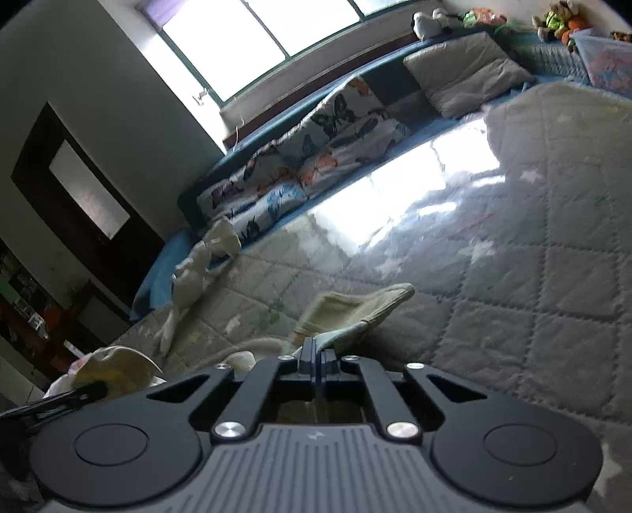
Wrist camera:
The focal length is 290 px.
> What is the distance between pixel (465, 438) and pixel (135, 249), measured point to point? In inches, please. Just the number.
103.3
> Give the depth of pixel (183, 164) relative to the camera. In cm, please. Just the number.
164.0
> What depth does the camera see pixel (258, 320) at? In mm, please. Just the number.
290
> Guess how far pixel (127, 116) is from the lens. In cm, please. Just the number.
138.8
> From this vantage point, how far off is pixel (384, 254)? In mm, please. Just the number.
249
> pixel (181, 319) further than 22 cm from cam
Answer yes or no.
Yes.
